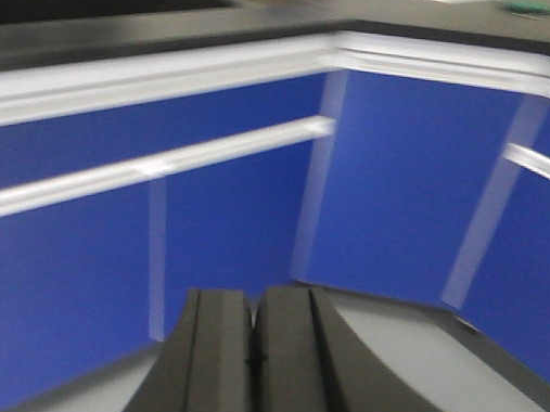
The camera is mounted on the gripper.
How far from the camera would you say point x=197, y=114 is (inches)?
~36 inches
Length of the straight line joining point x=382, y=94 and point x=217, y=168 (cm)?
~36 centimeters
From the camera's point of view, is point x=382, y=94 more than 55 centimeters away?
Yep
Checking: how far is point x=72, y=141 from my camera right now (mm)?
~806 millimeters
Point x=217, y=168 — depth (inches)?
~40 inches
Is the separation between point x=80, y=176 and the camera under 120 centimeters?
Yep
